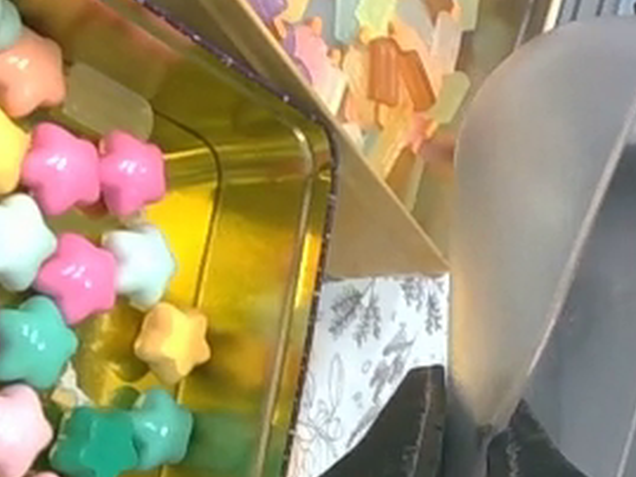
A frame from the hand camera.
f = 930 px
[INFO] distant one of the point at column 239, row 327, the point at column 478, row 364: The point at column 239, row 327
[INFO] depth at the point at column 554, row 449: 103 mm
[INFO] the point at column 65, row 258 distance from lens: 253 mm
